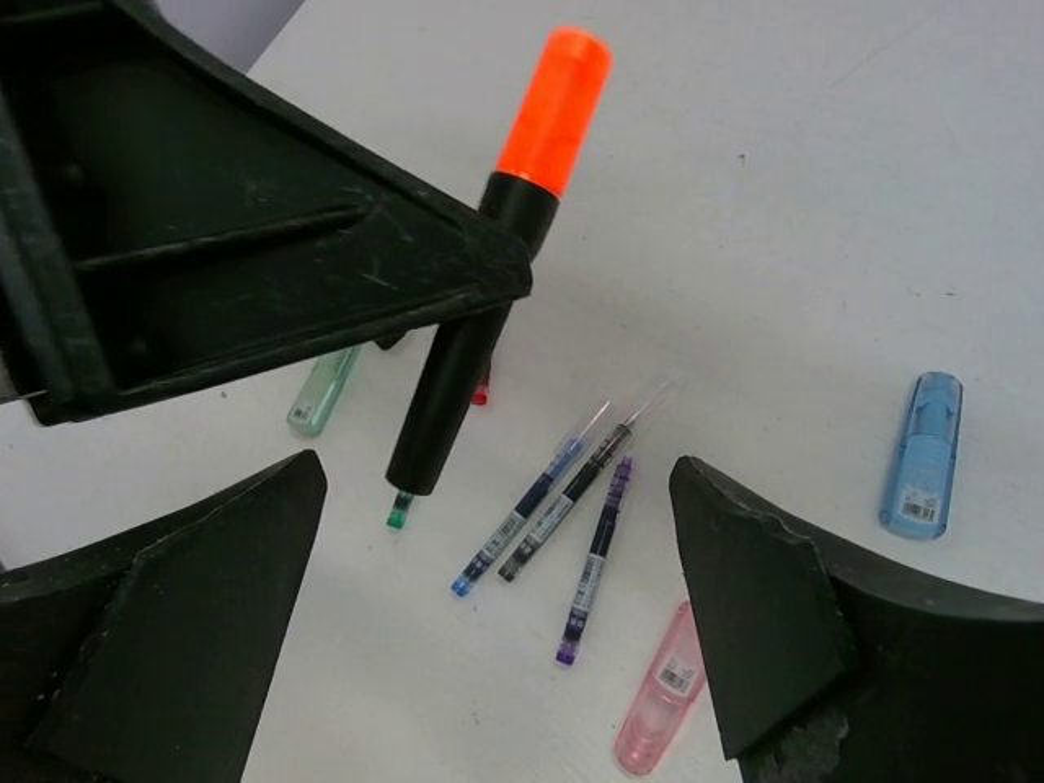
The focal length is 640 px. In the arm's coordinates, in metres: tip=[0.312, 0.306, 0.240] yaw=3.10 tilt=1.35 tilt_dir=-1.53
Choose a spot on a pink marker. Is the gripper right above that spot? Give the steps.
Pink marker: pixel (676, 677)
Spot straight below the gripper: (648, 603)
Gap right in the picture ≈ 0.013 m
Gap up in the picture ≈ -0.037 m
Picture right, in the arm's axes = (cos(yaw), sin(yaw)) = (cos(3.10), sin(3.10)) = (-0.999, 0.042)
Picture up, in the arm's axes = (-sin(yaw), cos(yaw)) = (-0.042, -0.999)
Move = gap right * picture right + gap up * picture up = 0.013 * (-0.999, 0.042) + (-0.037) * (-0.042, -0.999) = (-0.011, 0.038) m
Target = tip + move = (0.312, 0.306) + (-0.011, 0.038) = (0.301, 0.344) m
Distance to move = sqrt((-0.011)^2 + 0.038^2) = 0.040 m
Lined up (within 0.02 m)? 0.040 >= 0.02, so no
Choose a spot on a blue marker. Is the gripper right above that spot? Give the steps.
Blue marker: pixel (915, 509)
Spot straight below the gripper: (648, 603)
Gap right in the picture ≈ 0.131 m
Gap up in the picture ≈ 0.034 m
Picture right, in the arm's axes = (cos(yaw), sin(yaw)) = (cos(3.10), sin(3.10)) = (-0.999, 0.042)
Picture up, in the arm's axes = (-sin(yaw), cos(yaw)) = (-0.042, -0.999)
Move = gap right * picture right + gap up * picture up = 0.131 * (-0.999, 0.042) + 0.034 * (-0.042, -0.999) = (-0.132, -0.028) m
Target = tip + move = (0.312, 0.306) + (-0.132, -0.028) = (0.180, 0.278) m
Distance to move = sqrt((-0.132)^2 + (-0.028)^2) = 0.135 m
Lined up (within 0.02 m)? 0.135 >= 0.02, so no
